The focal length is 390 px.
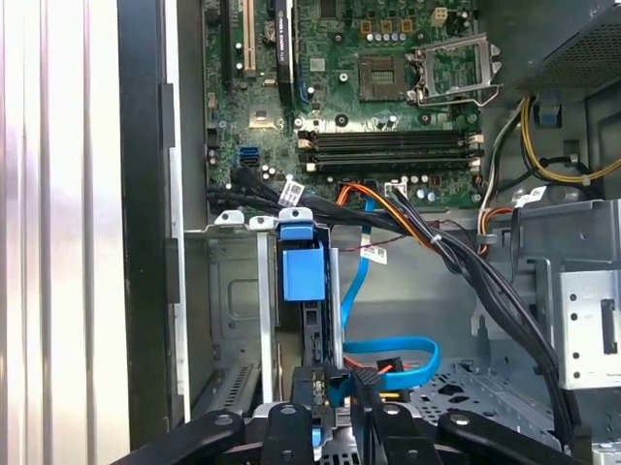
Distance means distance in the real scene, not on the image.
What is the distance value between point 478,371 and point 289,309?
232mm

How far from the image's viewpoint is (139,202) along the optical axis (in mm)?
182

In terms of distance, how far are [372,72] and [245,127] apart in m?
0.124

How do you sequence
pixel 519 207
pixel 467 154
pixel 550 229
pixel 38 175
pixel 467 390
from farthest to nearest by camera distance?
1. pixel 38 175
2. pixel 467 154
3. pixel 467 390
4. pixel 519 207
5. pixel 550 229

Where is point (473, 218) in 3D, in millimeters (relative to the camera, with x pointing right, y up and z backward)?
(152, 18, -352)

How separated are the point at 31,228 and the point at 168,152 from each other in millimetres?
254

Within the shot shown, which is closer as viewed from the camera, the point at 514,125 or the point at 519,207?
the point at 519,207

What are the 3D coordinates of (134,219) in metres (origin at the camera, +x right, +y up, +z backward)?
(-0.083, 0.009, -0.181)

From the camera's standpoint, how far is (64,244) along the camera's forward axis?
1.163 feet

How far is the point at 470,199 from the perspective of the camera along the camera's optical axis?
34.6 centimetres

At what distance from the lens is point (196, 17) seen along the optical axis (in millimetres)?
319

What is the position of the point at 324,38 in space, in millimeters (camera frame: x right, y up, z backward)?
(14, 182, -346)

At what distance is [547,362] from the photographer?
22.6cm

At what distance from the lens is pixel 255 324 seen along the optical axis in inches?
13.96

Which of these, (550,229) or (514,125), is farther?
(514,125)

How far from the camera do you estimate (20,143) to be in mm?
357

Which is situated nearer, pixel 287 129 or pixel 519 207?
pixel 519 207

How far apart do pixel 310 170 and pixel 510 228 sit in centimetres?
16.2

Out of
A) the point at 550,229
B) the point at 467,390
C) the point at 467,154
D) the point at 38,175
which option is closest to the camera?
the point at 550,229

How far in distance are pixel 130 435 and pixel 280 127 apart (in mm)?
259

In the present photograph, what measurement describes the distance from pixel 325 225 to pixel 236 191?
74 mm

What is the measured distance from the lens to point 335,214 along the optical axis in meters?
0.279

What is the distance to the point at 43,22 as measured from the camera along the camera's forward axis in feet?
1.189
